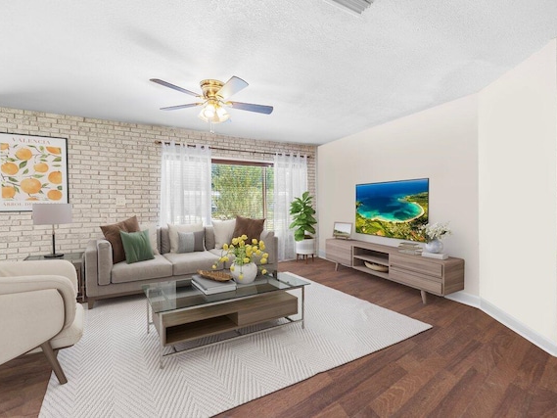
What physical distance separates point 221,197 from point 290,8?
12.7ft

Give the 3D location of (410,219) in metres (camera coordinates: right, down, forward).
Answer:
(1.87, 0.15, 4.05)

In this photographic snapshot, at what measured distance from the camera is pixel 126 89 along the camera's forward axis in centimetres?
314

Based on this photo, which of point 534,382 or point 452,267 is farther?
point 452,267

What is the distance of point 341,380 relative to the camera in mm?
1962

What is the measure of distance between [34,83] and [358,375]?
13.4 ft

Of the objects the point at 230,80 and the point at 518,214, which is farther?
the point at 518,214

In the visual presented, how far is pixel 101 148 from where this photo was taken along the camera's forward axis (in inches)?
170

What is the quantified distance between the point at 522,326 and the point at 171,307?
309 centimetres

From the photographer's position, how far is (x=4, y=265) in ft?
7.46

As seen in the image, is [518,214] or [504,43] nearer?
[504,43]

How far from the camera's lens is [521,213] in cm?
269

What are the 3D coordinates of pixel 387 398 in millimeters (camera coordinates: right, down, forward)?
(677, 1184, 1782)

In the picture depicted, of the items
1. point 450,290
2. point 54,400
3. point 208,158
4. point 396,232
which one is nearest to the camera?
point 54,400

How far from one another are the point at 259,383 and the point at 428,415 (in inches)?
40.4

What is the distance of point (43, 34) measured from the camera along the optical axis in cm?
213

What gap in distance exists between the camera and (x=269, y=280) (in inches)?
115

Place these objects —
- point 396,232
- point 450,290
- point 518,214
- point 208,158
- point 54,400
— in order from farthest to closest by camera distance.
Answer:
point 208,158, point 396,232, point 450,290, point 518,214, point 54,400

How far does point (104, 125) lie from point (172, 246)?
6.89 feet

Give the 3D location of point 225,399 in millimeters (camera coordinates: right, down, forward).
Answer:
(-328, 1185, 1775)

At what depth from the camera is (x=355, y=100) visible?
3532 millimetres

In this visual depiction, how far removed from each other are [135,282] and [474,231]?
4080mm

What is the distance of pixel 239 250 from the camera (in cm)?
273
